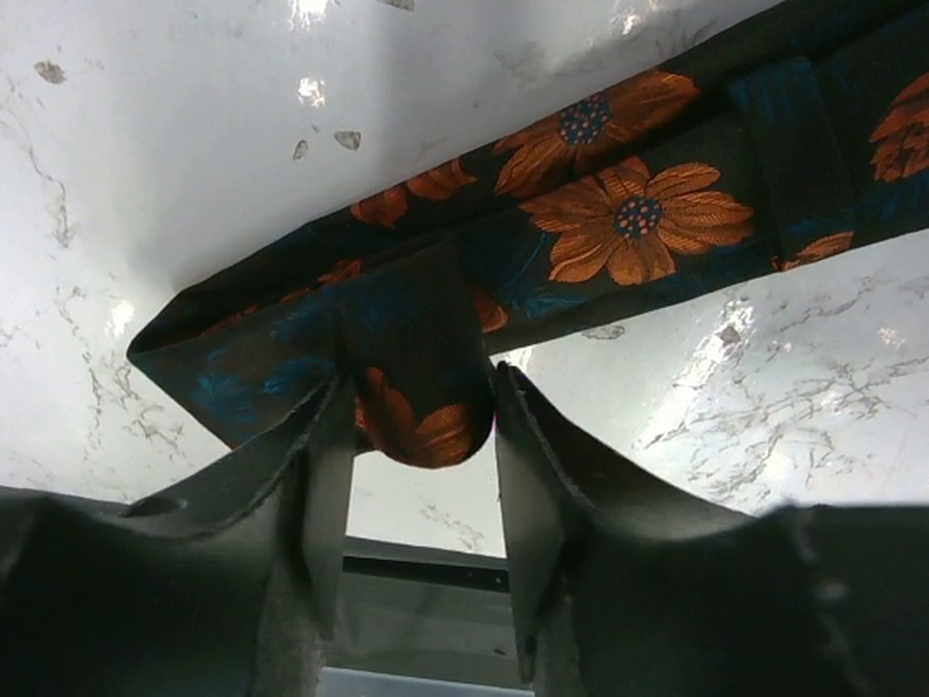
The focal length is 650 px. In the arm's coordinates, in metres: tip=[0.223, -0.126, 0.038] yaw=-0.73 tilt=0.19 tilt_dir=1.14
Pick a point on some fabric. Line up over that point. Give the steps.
Fabric: at (784, 146)
Going straight down, the gripper lands at: (424, 382)
Error right in the picture ≈ 0.066 m
Error up in the picture ≈ 0.057 m
Picture right, in the arm's axes = (cos(yaw), sin(yaw)) = (cos(-0.73), sin(-0.73)) = (0.745, -0.667)
Picture up, in the arm's axes = (-sin(yaw), cos(yaw)) = (0.667, 0.745)
Move = error right * picture right + error up * picture up = 0.066 * (0.745, -0.667) + 0.057 * (0.667, 0.745) = (0.087, -0.002) m
Target = tip + move = (0.223, -0.126) + (0.087, -0.002) = (0.310, -0.128) m
Length of the move = sqrt(0.087^2 + (-0.002)^2) = 0.087 m
Lined up to begin with (within 0.02 m)? 0.087 >= 0.02, so no
